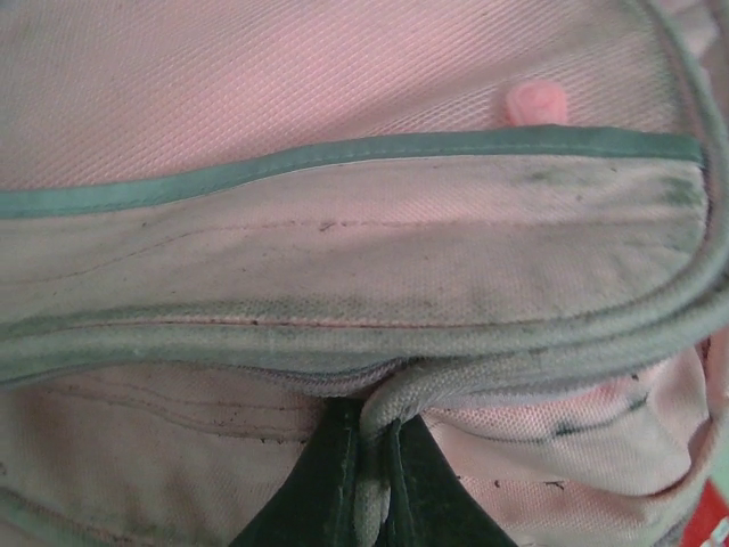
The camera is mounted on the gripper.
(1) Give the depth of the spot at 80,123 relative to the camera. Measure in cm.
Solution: 17.3
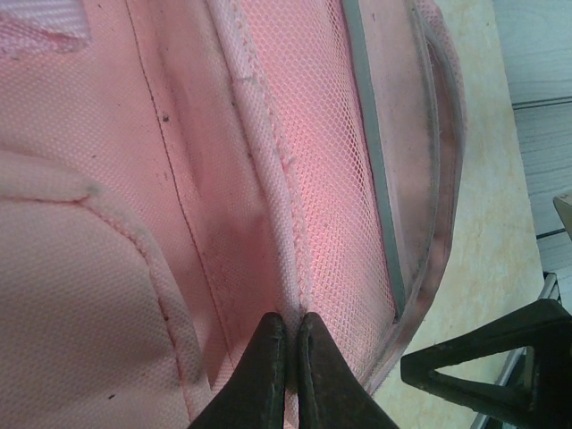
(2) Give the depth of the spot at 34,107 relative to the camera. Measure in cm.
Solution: 9.3
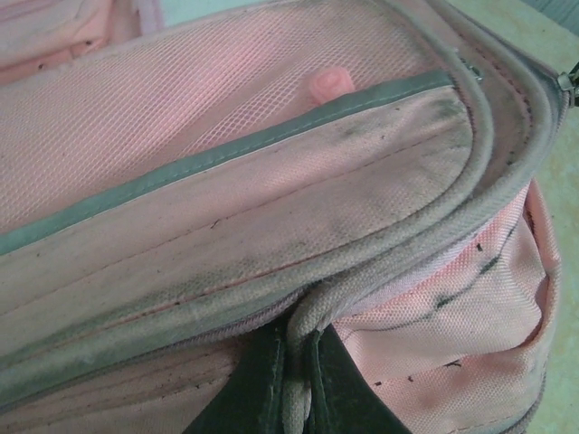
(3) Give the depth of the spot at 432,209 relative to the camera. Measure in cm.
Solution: 10.4
